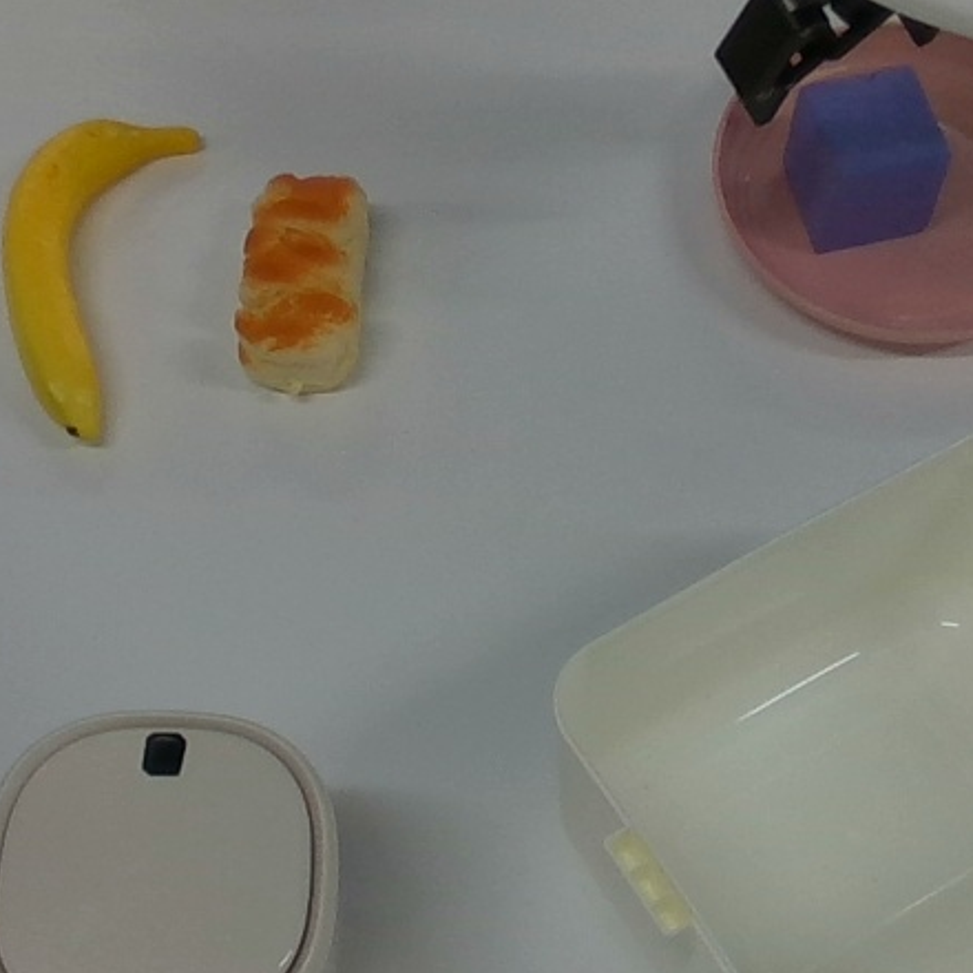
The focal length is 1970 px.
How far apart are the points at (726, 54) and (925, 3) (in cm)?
14.6
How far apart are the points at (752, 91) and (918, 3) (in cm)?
14.2
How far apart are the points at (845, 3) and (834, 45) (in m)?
0.03
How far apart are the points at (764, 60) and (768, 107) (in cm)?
6.1
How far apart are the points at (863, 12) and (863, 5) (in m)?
0.008
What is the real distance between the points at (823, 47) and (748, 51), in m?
0.03
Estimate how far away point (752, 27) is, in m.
0.83
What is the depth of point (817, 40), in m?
0.85
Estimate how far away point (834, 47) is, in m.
0.85
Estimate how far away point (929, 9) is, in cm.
72.1
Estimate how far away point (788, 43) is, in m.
0.82
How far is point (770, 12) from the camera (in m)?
0.82
